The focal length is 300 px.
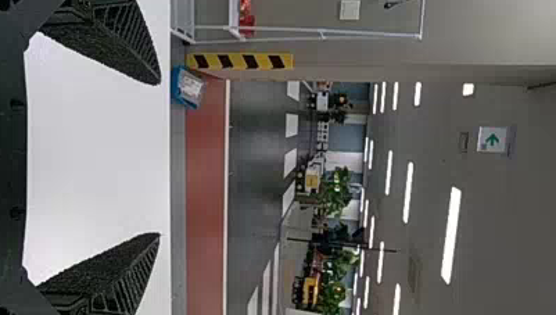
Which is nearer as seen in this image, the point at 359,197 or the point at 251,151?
the point at 251,151

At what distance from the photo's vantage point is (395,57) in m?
1.954

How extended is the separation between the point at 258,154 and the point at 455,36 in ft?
10.176

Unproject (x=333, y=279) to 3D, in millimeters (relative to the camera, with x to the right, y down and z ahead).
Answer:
(1640, 3610, 8838)

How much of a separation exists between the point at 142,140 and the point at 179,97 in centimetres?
166.9

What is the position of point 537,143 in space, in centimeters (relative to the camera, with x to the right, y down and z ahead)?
(210.2, -11.3, 240.3)

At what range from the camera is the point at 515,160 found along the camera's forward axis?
106.14 inches

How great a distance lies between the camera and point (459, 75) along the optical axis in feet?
7.396

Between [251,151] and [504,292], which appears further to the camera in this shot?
[251,151]

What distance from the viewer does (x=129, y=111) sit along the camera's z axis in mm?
483

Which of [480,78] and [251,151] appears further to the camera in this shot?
[251,151]

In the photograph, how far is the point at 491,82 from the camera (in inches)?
95.06

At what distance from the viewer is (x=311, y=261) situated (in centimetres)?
915.6

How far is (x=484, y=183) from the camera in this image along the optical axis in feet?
10.519

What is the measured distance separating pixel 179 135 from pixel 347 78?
1.475m

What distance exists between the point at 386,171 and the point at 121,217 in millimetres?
8886

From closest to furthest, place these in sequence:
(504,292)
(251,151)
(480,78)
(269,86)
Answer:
(480,78), (504,292), (251,151), (269,86)

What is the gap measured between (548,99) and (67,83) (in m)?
3.076

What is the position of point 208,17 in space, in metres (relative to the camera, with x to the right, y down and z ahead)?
(-0.500, -1.012, 2.162)

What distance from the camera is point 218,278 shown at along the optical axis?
316.6cm

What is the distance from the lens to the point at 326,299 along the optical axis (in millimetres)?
8773

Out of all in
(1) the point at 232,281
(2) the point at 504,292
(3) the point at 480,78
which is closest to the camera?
(3) the point at 480,78

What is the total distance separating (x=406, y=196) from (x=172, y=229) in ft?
17.816
